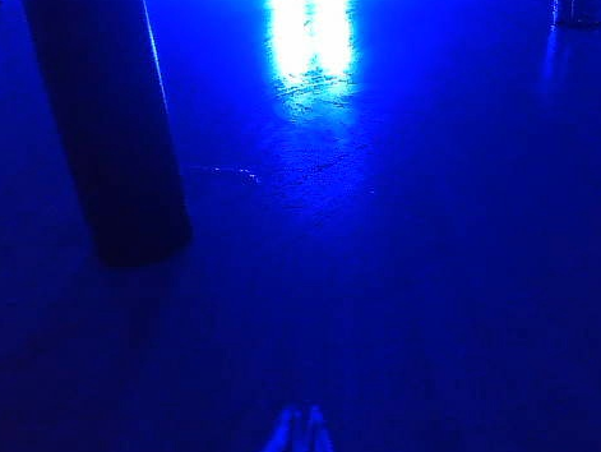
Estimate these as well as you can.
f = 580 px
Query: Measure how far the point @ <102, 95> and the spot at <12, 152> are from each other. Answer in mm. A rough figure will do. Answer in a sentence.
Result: That's roughly 294 mm.
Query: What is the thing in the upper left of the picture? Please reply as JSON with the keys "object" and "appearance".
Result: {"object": "unidentified cylinder", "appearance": "dark, tall and smooth, with a rounded bottom end"}
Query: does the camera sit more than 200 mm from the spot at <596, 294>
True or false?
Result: True.
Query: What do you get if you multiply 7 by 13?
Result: Multiplying 7 by 13 gives 91.
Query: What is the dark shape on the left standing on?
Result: It appears to be standing on a flat, shiny surface lit in blue.
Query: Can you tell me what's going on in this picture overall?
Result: The whole scene is bathed in deep blue light, with a bright glare reflecting off a flat surface near the top. A dark, column-like shape stands on the left, and part of another object shows in the top right corner. The tips of what look like gripper fingers poke in at the bottom edge.
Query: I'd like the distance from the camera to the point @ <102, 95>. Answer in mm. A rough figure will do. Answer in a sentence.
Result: I'd say 336 mm.
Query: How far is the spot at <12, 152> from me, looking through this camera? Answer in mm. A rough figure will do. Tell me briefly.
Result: 581 mm from the camera.
